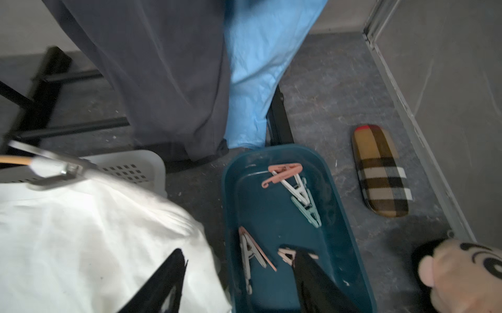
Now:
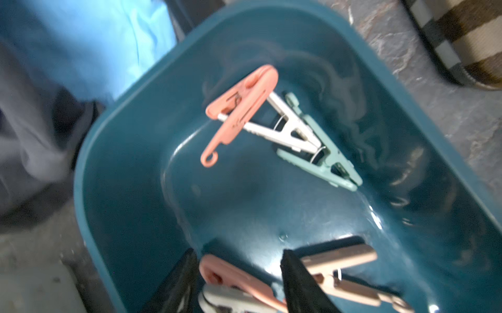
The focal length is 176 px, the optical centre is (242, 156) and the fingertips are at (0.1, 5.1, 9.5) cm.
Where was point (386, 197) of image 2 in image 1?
[329, 236]
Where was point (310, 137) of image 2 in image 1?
[306, 197]
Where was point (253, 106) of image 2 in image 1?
[288, 175]
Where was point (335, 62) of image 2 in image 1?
[324, 175]
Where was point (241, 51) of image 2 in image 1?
[292, 155]
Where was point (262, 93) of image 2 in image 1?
[294, 172]
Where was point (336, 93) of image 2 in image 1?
[321, 186]
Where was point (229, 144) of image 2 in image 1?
[274, 184]
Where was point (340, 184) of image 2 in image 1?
[312, 222]
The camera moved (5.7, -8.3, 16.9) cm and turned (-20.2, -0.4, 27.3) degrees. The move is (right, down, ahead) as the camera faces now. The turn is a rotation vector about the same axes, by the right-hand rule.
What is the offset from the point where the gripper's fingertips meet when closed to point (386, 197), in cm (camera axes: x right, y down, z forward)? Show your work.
Same point in image 1: (329, 236)
Lens distortion: small, but non-square pixels can throw off triangulation
Depth by eye ≈ 11.9 cm
Right of the camera ≈ 9.8 cm
Down from the camera ≈ 2.6 cm
Offset = (right, down, depth) - fingertips = (9.8, 2.6, 11.9) - (0.1, 5.1, 9.5) = (9.7, -2.5, 2.4) cm
Between the fingers? no
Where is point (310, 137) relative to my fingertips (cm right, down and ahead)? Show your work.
Same point in image 1: (306, 197)
Lens distortion: small, but non-square pixels can throw off triangulation
Depth by eye ≈ 12.7 cm
Right of the camera = (x - centre x) · depth / focal length = (310 - 242) · 12.7 / 176 = 4.9 cm
Down from the camera = (y - centre y) · depth / focal length = (137 - 156) · 12.7 / 176 = -1.4 cm
Offset = (right, down, depth) - fingertips = (4.9, -1.4, 12.7) - (0.1, 5.1, 9.5) = (4.8, -6.5, 3.2) cm
Between the fingers? no
